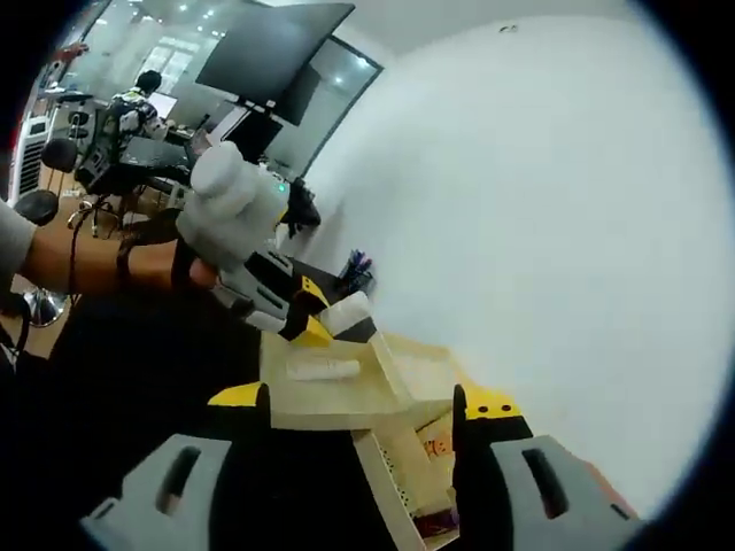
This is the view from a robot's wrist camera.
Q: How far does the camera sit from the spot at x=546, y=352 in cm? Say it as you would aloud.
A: thirty-two centimetres
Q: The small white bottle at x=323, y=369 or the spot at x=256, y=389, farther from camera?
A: the small white bottle at x=323, y=369
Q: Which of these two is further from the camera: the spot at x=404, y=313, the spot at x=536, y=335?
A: the spot at x=404, y=313
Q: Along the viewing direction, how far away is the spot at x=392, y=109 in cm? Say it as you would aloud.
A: one hundred twenty-three centimetres
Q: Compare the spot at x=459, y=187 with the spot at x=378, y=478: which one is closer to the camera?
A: the spot at x=378, y=478
